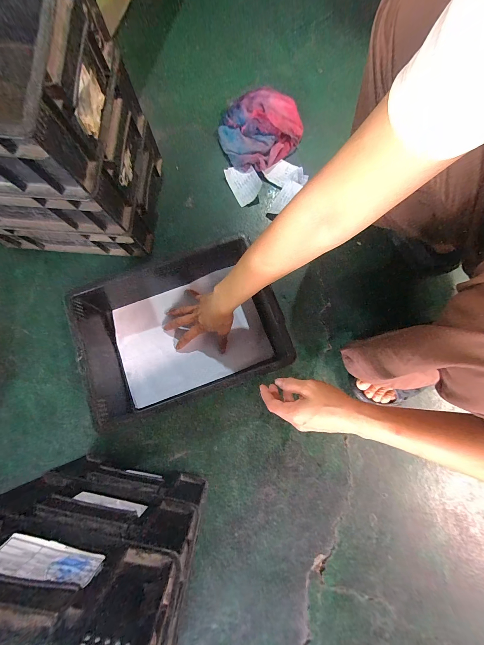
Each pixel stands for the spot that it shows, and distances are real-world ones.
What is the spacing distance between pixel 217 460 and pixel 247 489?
7.6 cm

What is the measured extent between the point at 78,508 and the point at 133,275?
41.1 cm

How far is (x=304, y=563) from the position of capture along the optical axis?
0.459 meters

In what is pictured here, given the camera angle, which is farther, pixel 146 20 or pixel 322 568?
pixel 146 20

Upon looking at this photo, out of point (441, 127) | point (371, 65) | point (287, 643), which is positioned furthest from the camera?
point (287, 643)

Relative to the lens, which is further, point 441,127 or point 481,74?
point 441,127

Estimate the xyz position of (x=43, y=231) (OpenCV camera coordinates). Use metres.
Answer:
(-0.362, -0.166, 0.477)

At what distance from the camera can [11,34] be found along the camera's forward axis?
0.369 metres

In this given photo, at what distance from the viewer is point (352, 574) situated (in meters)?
0.452

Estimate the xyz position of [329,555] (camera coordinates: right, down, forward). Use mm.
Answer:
(154, 409, 458)

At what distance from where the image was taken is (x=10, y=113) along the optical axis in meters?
0.406

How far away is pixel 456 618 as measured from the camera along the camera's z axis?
43.8cm

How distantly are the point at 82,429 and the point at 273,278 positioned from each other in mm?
463

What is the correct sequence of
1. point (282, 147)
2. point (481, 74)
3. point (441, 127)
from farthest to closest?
point (282, 147), point (441, 127), point (481, 74)

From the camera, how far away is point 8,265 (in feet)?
1.861

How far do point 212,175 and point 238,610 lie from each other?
861 mm

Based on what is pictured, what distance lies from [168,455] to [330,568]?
345mm

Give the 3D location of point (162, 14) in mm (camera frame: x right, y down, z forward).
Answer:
(-198, -763, 646)

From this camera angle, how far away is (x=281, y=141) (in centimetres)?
60.9

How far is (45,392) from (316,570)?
60.7 centimetres

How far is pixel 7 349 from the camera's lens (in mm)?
540

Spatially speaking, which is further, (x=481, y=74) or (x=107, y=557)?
(x=107, y=557)

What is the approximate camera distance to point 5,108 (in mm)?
403
